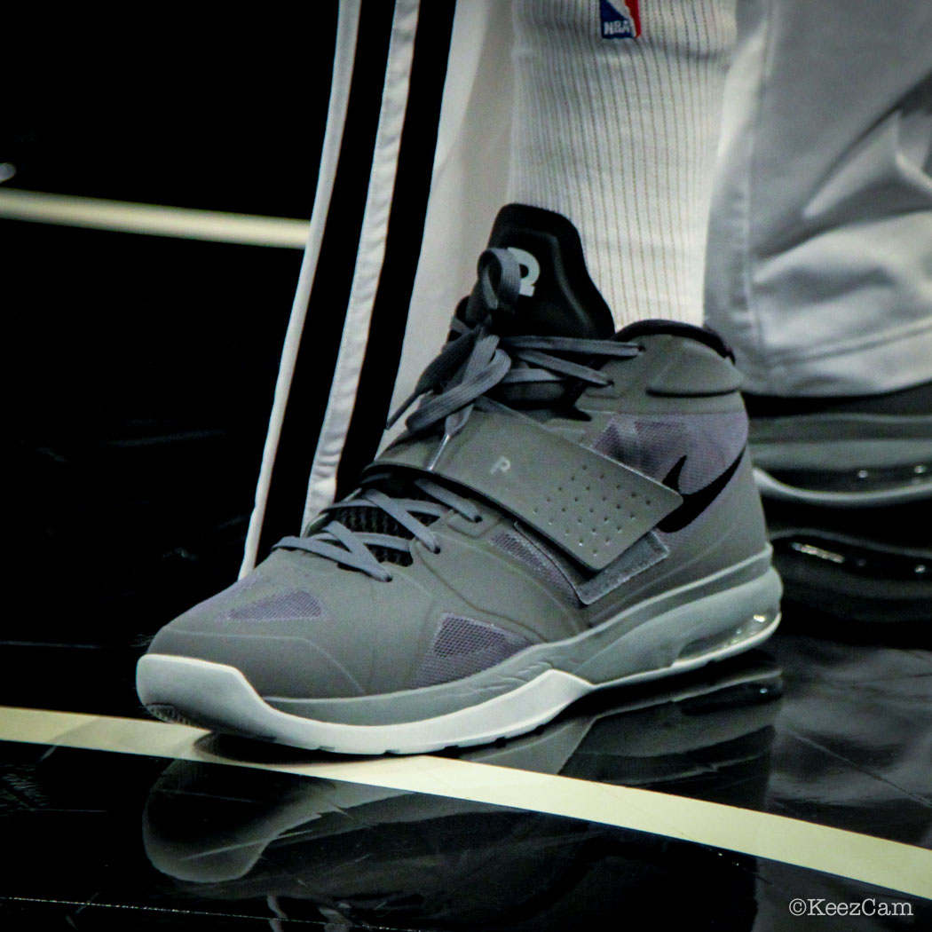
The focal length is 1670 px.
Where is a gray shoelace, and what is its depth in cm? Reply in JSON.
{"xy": [454, 411], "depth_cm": 78.6}
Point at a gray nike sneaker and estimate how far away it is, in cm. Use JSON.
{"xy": [501, 536], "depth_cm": 77.6}
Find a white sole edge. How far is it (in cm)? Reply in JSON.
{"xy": [422, 735], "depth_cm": 73.2}
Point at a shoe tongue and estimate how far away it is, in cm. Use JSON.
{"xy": [550, 276], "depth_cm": 80.8}
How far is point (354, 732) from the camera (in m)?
0.718
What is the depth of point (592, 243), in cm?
82.6
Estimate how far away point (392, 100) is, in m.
0.891
